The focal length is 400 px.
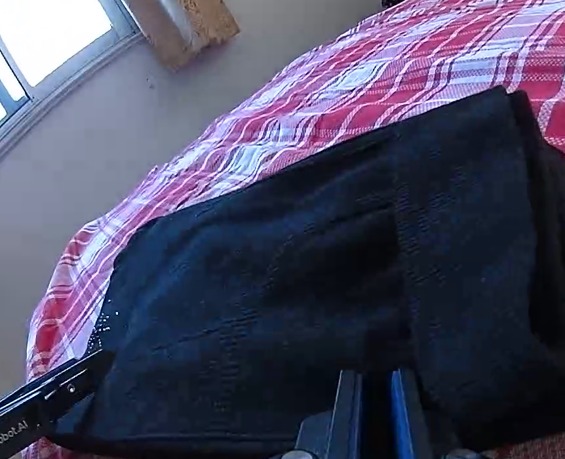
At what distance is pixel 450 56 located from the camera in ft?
1.114

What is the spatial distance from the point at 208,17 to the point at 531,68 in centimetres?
126.3

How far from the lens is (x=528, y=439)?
0.085 m

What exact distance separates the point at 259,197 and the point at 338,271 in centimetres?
7.8

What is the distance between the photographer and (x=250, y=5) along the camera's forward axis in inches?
58.10

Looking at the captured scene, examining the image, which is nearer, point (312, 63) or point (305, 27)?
point (312, 63)

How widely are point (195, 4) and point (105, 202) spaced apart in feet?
2.410

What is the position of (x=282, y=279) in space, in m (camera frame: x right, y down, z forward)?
(0.000, 0.019, 0.159)

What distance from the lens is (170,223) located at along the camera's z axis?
26.8 cm

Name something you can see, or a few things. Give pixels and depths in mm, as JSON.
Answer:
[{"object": "pants", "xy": [368, 271], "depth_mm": 139}]

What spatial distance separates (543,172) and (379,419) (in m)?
0.093

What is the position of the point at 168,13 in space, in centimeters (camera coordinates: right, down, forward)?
(-42.0, -73.1, 119.9)

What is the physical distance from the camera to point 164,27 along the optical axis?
123.6 centimetres

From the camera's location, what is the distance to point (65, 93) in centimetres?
120.3

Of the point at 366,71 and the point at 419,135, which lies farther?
the point at 366,71

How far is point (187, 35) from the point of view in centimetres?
123.2

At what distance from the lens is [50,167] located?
1.221 metres

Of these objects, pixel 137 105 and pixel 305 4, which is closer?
pixel 137 105
